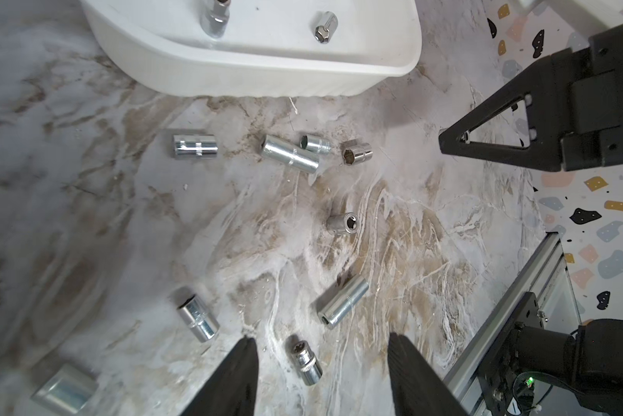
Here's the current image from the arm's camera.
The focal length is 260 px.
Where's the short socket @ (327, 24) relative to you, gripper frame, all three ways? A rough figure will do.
0.00 m right, 0.12 m up and 0.22 m forward
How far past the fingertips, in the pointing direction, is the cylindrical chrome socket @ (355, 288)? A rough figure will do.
~0.10 m
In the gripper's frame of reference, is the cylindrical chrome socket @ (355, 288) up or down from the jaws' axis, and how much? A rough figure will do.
0.07 m down
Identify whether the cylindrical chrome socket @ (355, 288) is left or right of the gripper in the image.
right
